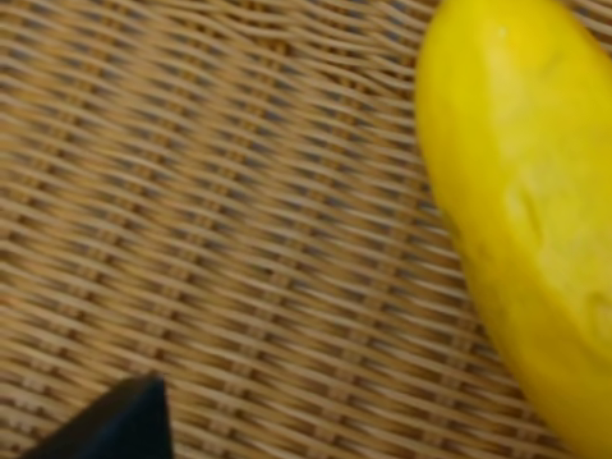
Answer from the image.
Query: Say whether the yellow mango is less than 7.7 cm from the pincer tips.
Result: Yes
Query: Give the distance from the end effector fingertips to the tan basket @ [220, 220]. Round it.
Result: Approx. 11 cm
